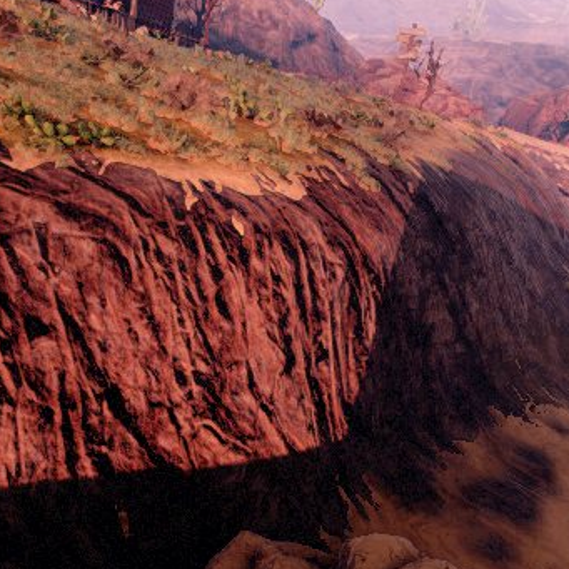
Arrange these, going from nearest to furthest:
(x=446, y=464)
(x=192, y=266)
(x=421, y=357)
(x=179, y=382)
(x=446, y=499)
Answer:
(x=179, y=382) → (x=192, y=266) → (x=446, y=499) → (x=446, y=464) → (x=421, y=357)

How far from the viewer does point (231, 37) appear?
4047cm

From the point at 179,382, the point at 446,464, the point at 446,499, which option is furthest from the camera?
the point at 446,464

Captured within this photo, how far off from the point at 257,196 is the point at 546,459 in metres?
8.18

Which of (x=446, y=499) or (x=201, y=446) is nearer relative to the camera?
(x=201, y=446)

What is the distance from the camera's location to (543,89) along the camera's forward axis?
63.7 metres

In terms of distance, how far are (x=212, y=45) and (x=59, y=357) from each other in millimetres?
38114

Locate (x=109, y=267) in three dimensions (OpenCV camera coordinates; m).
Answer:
(-2.24, -0.18, 6.98)

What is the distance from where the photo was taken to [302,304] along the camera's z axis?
8.59 metres

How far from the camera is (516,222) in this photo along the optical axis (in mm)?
17391

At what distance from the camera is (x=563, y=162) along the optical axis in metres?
36.9

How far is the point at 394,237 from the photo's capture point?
36.2ft

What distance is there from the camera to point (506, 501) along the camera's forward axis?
30.4ft

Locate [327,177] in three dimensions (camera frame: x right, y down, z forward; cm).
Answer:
(88, -207, 1087)

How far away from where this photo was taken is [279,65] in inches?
1617

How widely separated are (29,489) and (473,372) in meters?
9.57

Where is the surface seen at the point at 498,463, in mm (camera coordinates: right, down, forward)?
(4340, 3649, 10383)

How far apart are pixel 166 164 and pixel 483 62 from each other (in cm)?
6986

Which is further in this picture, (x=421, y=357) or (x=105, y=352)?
(x=421, y=357)

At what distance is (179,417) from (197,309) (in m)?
1.51

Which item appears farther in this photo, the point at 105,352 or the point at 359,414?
the point at 359,414

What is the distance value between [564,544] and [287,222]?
7.05m

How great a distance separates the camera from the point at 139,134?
9.42 meters
